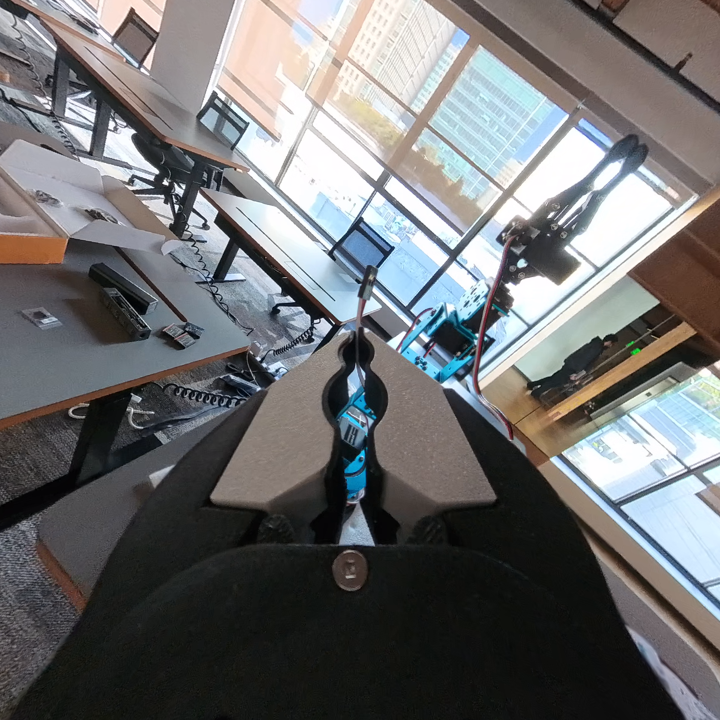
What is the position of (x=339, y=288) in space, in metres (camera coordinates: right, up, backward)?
(-0.142, 0.484, -2.058)

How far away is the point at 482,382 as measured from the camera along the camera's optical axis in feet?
10.694

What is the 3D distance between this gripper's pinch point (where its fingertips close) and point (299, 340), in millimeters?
1845

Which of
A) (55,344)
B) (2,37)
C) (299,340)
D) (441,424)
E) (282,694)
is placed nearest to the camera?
(282,694)

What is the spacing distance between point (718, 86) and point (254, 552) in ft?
12.858

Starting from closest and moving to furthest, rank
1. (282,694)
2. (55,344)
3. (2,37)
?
(282,694), (55,344), (2,37)

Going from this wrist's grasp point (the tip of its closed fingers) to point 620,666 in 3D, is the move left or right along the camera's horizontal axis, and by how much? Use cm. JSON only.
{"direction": "right", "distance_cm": 3.7}

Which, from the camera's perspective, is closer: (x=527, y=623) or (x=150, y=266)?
(x=527, y=623)

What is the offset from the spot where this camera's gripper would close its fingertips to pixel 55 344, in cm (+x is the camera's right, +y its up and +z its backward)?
(-68.7, 2.2, -52.9)

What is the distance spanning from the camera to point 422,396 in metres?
0.093

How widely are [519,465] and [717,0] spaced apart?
3913mm

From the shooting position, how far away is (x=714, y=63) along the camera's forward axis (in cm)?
215.8

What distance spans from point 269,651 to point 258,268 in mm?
3278

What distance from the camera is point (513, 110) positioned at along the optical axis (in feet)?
9.519

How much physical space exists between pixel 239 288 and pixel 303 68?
288.3 cm

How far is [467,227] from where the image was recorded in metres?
3.350

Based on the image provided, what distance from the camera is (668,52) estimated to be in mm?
2234

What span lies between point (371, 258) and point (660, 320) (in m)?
2.592

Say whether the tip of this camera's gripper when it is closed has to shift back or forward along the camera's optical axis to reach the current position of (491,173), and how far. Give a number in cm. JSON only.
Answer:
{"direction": "forward", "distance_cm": 297.2}

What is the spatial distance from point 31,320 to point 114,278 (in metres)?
0.226

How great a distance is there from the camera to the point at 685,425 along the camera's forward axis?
9.970 ft

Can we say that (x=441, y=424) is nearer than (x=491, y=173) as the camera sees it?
Yes

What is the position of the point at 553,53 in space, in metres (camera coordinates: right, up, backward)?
(1.583, 2.502, -2.468)

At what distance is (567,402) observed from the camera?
2833 millimetres

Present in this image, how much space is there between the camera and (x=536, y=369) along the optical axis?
10.406 ft

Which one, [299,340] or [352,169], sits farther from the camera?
[352,169]

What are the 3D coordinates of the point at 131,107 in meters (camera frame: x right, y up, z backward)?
(-1.366, 1.504, -1.802)
